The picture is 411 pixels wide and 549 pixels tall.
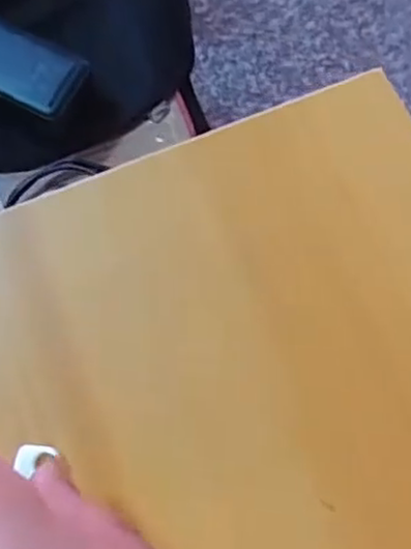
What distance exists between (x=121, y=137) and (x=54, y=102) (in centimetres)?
6.1

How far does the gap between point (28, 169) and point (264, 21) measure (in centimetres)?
45.5

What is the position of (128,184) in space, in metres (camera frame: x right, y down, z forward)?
(-0.023, -0.027, 0.223)

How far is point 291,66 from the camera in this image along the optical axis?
0.849 meters

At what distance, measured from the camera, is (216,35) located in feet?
2.862

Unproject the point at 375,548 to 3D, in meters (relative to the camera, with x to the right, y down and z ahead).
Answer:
(0.041, 0.066, 0.192)

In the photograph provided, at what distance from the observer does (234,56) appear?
2.828 ft

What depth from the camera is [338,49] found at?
2.809 feet

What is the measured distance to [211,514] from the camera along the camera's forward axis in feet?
0.639

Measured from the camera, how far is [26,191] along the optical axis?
0.540 metres

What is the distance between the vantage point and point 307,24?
0.868 m

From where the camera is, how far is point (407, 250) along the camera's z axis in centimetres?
21.6

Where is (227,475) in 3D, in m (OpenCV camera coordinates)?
(0.005, 0.051, 0.198)

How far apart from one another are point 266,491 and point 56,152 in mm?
395

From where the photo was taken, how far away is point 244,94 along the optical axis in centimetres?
84.4

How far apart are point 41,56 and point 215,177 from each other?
336mm

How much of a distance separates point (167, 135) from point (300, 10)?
418 mm

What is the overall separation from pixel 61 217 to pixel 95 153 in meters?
0.326
